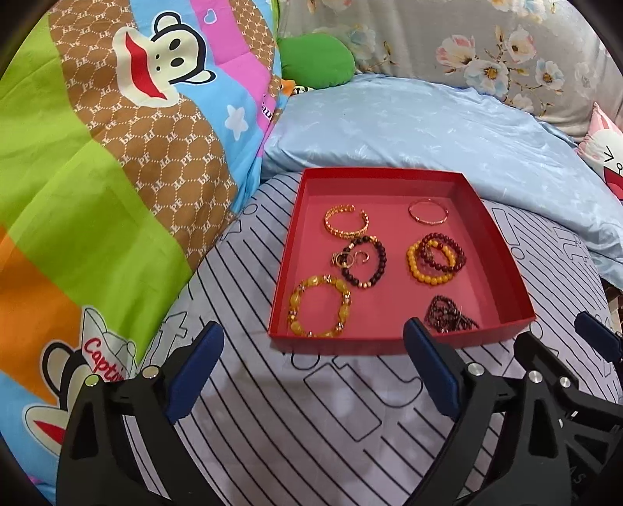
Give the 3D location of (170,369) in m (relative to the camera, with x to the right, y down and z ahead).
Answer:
(-0.052, 0.043, 0.071)

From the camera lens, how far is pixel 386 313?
0.729 ft

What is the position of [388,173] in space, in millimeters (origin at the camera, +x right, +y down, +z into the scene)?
(109, -113, 313)

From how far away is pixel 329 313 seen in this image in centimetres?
22.9

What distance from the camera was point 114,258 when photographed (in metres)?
0.205

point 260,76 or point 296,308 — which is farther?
point 260,76

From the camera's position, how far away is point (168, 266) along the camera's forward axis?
24.5 cm

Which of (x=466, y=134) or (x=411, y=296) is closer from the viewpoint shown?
(x=411, y=296)

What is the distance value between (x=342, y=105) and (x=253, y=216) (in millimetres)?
442

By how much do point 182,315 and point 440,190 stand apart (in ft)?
1.279

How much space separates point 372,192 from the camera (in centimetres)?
33.9

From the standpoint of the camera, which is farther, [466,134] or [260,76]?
[466,134]

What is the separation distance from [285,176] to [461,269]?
12.30 inches

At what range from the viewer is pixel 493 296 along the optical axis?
211 mm

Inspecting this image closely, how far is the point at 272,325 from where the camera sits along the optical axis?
18.0 centimetres

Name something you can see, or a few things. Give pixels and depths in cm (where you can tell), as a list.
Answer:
- colourful cartoon quilt [97, 175]
- thin rose-gold bangle [427, 211]
- light blue pillow [421, 129]: 43.6 cm
- gold cuff [346, 220]: 31.3 cm
- red tray [502, 249]: 20.2 cm
- amber bracelet [319, 306]

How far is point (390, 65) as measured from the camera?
76.3 centimetres

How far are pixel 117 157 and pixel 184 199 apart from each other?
0.107 meters
